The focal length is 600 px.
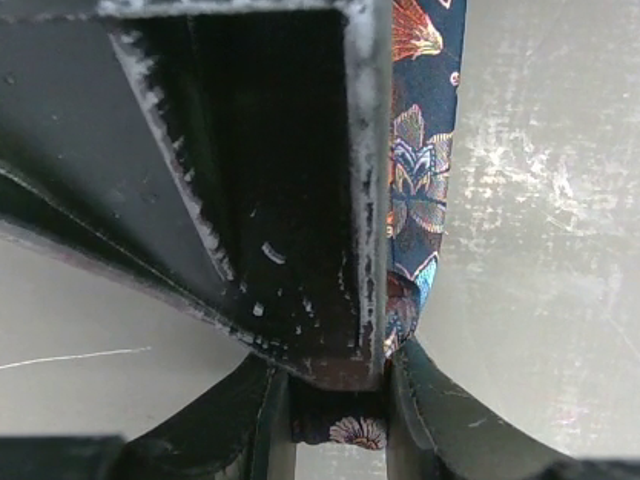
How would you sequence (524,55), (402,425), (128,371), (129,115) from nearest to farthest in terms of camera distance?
(129,115) → (402,425) → (524,55) → (128,371)

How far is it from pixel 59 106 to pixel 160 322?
0.094m

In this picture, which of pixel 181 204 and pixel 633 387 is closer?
pixel 181 204

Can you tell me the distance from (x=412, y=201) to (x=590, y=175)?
1.76 inches

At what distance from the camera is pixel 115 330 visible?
15.6 cm

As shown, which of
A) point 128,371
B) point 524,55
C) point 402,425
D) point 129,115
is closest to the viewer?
point 129,115

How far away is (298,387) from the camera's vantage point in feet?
0.397

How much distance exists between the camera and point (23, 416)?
16.4cm

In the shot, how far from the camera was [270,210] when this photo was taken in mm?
76

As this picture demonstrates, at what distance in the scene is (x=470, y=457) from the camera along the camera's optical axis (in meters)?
0.068

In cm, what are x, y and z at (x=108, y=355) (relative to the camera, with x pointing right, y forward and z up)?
(-5.5, 15.7, -3.0)

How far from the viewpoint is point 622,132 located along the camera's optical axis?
0.438 feet

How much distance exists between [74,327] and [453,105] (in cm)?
10.9

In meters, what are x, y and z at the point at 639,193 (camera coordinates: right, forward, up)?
(0.074, 0.136, 0.011)

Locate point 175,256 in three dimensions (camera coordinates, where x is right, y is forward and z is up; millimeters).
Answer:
(-20, 83, -2)

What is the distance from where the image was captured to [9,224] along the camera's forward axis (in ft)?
0.252

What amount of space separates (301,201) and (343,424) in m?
0.065

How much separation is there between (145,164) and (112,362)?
10.1 cm

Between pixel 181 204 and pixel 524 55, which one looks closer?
pixel 181 204

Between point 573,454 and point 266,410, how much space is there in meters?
0.063

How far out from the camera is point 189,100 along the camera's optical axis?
65mm

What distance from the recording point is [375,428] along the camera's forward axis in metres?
0.123

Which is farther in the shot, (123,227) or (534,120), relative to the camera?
(534,120)
